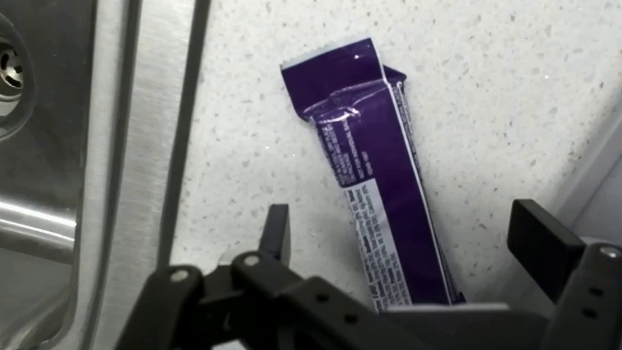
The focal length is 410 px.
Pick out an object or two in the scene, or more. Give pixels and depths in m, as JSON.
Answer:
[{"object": "finely printed purple bar", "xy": [378, 160], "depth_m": 0.170}]

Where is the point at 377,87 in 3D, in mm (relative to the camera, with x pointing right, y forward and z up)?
(27, 167, 36)

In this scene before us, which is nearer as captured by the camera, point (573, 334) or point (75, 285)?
point (573, 334)

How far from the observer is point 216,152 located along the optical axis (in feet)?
0.642

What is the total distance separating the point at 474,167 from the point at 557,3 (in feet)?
0.248

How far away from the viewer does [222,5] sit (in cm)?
17.7

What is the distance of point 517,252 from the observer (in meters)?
0.153

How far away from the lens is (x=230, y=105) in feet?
0.619

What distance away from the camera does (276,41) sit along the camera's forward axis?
7.06 inches

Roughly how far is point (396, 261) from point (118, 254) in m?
0.139

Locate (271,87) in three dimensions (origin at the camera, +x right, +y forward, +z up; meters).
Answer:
(-0.018, 0.185, 0.040)

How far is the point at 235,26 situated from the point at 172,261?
4.78 inches

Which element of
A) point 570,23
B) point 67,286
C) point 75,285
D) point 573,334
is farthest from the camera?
point 67,286

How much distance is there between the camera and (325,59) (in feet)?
0.542

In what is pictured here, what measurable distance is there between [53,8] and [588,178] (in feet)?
1.186

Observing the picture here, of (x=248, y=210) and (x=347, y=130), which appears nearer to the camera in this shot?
(x=347, y=130)

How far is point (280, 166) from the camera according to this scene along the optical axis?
0.195 metres

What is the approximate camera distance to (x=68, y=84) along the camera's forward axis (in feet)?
1.070
